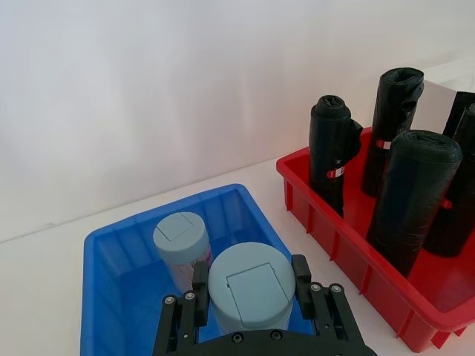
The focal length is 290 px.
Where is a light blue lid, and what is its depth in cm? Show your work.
Location: (251, 285)
Endpoints: (208, 289), (294, 283)
Apparent span = √((294 − 208)² + (289 − 283)²) = 86 px
True span ≈ 4.8 cm
Distance from the camera = focal length × true span / apparent span = 290 × 4.8 / 86 = 16.2 cm
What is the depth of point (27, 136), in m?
0.332
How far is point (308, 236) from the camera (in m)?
0.359
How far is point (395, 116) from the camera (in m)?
0.309
